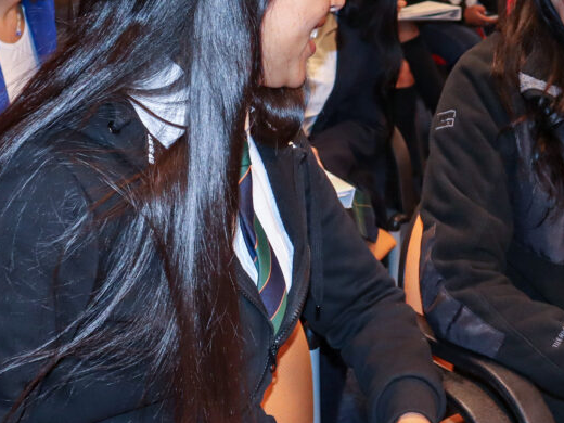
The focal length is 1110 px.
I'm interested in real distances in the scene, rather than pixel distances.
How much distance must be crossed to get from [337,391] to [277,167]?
113 cm

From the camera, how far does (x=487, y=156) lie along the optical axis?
1.59 metres

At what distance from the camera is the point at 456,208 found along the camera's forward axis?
1561mm

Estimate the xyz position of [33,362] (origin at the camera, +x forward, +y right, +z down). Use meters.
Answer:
(1.05, -0.23, 0.14)

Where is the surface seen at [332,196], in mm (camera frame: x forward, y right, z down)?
(1417, 65, -19)

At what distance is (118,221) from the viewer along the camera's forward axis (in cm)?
108

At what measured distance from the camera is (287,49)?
1161 mm

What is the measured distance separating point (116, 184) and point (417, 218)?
2.43ft

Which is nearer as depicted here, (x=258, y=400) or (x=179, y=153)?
(x=179, y=153)

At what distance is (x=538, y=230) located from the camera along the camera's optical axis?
5.29ft

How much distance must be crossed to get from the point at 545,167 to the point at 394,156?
1.14m

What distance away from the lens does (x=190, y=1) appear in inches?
41.4

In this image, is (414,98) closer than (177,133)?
No

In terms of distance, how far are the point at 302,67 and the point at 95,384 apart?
40cm

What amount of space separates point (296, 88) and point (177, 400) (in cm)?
40

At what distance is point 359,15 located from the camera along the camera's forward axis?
2.81 metres

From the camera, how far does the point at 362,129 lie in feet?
9.07

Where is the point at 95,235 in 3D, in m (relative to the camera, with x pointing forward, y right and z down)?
(1.07, -0.17, 0.02)

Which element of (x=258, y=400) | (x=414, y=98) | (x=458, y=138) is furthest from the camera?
(x=414, y=98)

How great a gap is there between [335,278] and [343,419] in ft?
4.43

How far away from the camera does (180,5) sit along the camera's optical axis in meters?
1.05

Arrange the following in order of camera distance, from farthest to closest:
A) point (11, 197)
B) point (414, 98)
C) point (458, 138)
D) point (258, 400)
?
point (414, 98), point (458, 138), point (258, 400), point (11, 197)

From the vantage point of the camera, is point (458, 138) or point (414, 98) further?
point (414, 98)
